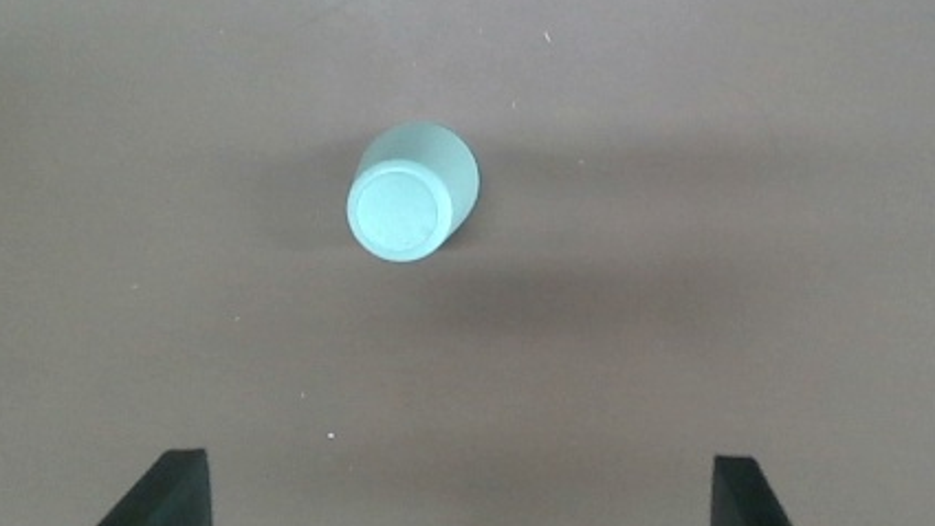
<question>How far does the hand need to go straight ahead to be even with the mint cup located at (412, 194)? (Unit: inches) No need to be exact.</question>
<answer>11 inches forward.</answer>
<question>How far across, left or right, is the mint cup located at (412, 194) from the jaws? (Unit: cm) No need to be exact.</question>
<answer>Should be 5 centimetres to the left.</answer>
